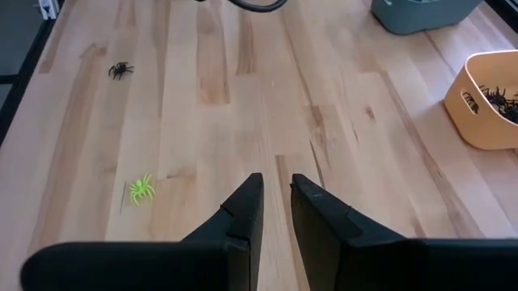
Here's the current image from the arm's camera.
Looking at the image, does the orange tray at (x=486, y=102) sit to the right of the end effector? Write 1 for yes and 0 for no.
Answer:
1
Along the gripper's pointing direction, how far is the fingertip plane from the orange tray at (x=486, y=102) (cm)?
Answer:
roughly 16.4cm
